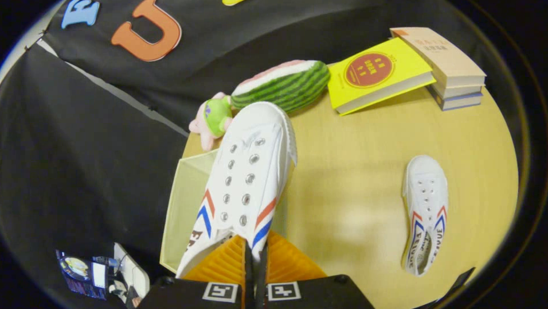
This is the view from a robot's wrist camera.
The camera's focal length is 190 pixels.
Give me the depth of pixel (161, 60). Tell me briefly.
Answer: Roughly 22.8 inches from the viewpoint.
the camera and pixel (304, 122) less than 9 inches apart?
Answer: no
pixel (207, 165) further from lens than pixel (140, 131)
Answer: no
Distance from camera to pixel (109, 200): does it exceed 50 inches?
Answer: no
